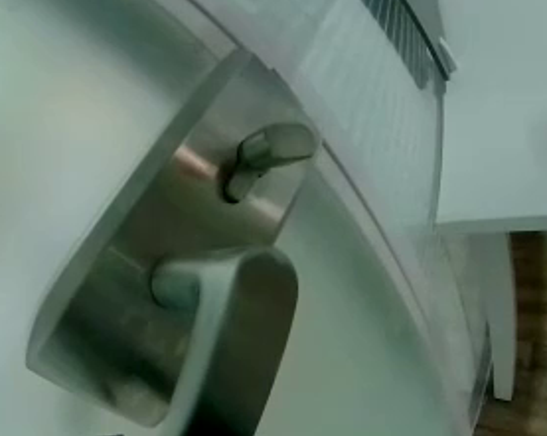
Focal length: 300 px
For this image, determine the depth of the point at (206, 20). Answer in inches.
approx. 7.3 in
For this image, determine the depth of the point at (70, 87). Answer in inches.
approx. 5.3 in
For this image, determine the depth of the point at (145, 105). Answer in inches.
approx. 6.5 in
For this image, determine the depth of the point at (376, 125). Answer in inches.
approx. 13.4 in
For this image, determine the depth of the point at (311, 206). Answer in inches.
approx. 9.4 in
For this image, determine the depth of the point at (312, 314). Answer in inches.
approx. 9.2 in
